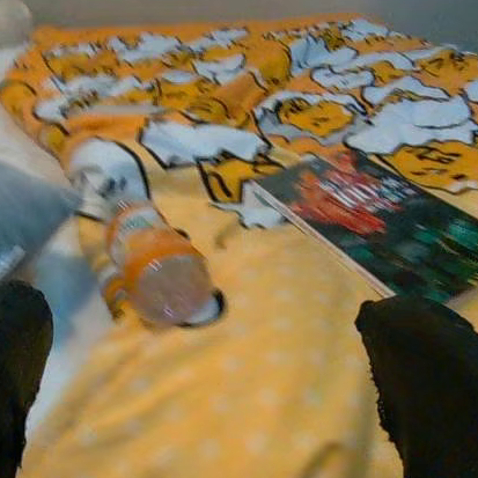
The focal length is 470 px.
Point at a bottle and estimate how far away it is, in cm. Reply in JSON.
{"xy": [167, 282], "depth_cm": 30.7}
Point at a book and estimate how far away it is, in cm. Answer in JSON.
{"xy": [414, 245], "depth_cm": 39.7}
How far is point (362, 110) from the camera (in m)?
0.680
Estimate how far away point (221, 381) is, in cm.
28.4
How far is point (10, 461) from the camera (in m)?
0.075
